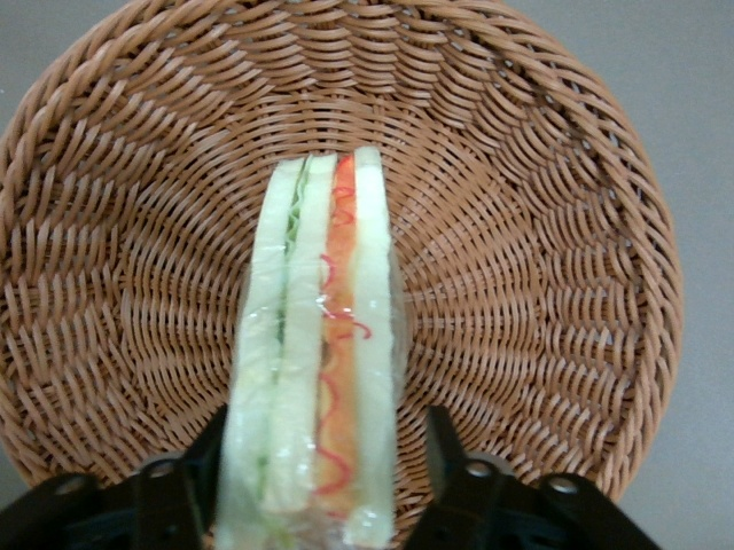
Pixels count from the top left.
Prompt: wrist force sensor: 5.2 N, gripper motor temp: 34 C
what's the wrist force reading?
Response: The wrist force reads 5.2 N.

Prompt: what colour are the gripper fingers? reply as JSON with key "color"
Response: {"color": "black"}

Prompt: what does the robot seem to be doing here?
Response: It seems to be picking up a wrapped sandwich from a basket or placing it there.

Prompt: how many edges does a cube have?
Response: 12 edges

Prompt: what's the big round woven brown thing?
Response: It's a wicker basket.

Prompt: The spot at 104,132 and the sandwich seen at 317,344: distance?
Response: roughly 13.4 centimetres

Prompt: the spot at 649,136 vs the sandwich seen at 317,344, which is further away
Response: the spot at 649,136

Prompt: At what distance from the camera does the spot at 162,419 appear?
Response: roughly 23.5 centimetres

